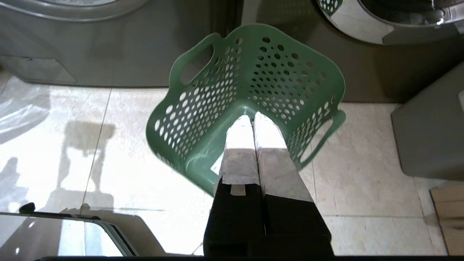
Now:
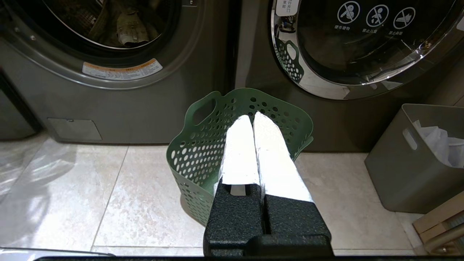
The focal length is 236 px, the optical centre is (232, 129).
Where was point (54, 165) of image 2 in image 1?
[25, 111]
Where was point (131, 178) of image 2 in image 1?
[117, 130]
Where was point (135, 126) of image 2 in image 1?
[113, 68]
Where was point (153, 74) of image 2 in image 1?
out of view
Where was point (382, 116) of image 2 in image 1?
[433, 67]
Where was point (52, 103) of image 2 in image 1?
out of view
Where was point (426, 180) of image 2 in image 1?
out of view
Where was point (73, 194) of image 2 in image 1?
[53, 148]
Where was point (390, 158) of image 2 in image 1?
[428, 121]
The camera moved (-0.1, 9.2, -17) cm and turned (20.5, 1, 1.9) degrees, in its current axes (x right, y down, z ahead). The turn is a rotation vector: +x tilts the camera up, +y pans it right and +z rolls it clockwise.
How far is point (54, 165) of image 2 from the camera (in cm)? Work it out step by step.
Same point in image 1: (25, 111)
Lens distortion: small
With the camera's turn undone = (25, 111) rotated by (-20.5, -1, -1.9) degrees = (9, 205)
Parallax in x = 9 - 54 = -45 px
Pixels from centre = 9 - 232 = -223 px
Depth = (focal length × move right - pixels from centre × move ahead) / parallax = (236 × (-0.1) - (-223) × (-17)) / (-45) = (-23.6 - 3791) / (-45) = -3814.6 / (-45) = 84.8 cm
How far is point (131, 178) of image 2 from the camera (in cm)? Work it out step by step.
Same point in image 1: (117, 130)
Lens distortion: small
With the camera's turn undone = (117, 130) rotated by (-20.5, -1, -1.9) degrees = (105, 223)
Parallax in y = 223 - 178 = 45 px
Pixels from centre = 223 - 129 = 94 px
Depth = (focal length × move down - pixels from centre × move ahead) / parallax = (236 × 9.2 - 94 × (-17)) / 45 = (2171.2 - (-1598)) / 45 = 3769.2 / 45 = 83.8 cm
